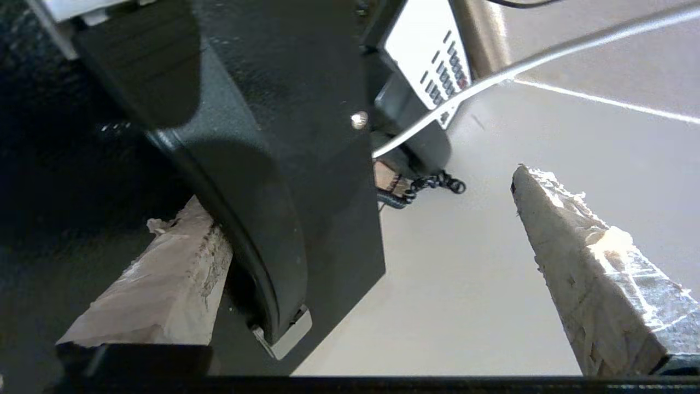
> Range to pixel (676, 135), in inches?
13.6 inches.
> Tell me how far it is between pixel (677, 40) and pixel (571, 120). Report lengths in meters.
0.141 meters.
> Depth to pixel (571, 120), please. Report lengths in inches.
15.8 inches.
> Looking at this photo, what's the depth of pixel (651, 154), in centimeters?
35.2 centimeters.
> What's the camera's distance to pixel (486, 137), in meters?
0.451 meters.
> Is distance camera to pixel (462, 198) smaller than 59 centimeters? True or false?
True.
